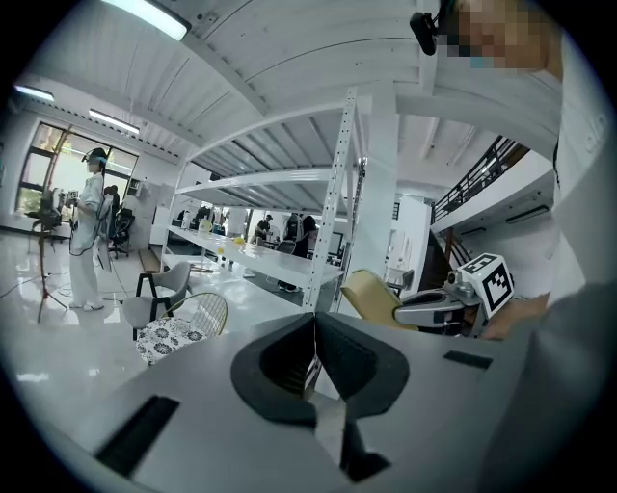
- Report the depth value at the spot at pixel 343,141. Answer in mm. A rough figure will do. Don't use digits.
- Five hundred forty-two millimetres.
- What distance separates the spot at pixel 376,183 from the camera? Answer in mm. A rough figure will do. Don't use digits.
- Nine hundred six millimetres.
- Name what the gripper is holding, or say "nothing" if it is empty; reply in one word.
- Nothing
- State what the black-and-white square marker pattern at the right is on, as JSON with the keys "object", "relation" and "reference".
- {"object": "black-and-white square marker pattern", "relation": "on", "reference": "white cube-shaped block"}
- Out of the spot near 373,295 and the spot at pixel 271,111, which one is the farther away?
- The spot at pixel 271,111.
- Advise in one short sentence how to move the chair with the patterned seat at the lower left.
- Hold it firmly by its backrest frame and lift it clear of the floor before moving it.
